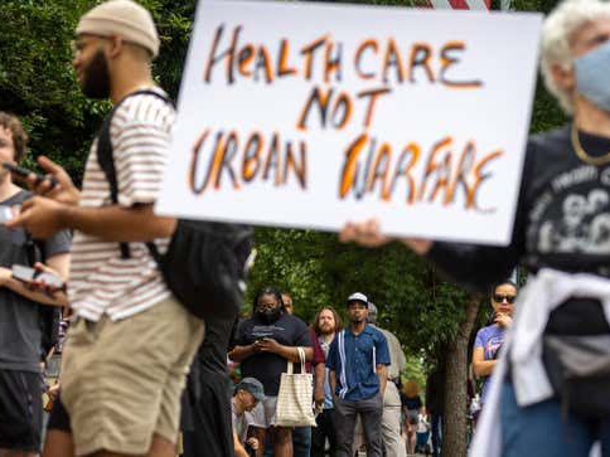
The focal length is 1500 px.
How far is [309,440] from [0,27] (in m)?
6.80

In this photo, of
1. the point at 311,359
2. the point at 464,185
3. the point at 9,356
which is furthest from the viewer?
the point at 311,359

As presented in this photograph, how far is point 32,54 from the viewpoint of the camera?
18.7 metres

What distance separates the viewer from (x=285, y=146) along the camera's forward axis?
428cm

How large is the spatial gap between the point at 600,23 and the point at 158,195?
58.4 inches

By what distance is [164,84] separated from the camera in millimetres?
26577

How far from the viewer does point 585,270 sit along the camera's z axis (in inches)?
163

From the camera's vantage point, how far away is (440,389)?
2648cm

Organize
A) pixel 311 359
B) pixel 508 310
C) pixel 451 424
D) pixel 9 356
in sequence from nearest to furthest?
pixel 9 356 < pixel 508 310 < pixel 311 359 < pixel 451 424

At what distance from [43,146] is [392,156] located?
18.3 meters

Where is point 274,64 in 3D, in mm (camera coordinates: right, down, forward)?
(-90, -480, 4405)

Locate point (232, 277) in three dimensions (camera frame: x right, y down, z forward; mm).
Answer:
(-245, 166, 5100)

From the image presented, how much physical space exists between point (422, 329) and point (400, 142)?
839 inches

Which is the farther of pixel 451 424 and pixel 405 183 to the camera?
pixel 451 424

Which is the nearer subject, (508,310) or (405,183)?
(405,183)

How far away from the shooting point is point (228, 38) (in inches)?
176

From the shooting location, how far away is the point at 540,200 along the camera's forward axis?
4.26 meters

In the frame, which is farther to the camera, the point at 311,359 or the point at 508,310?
the point at 311,359

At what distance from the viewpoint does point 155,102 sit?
16.9 ft

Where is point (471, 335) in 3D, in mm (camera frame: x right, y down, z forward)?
(3379, 2168, 30370)

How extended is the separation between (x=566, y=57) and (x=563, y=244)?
0.57m

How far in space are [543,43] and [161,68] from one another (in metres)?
22.5

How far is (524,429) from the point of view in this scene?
4152 mm
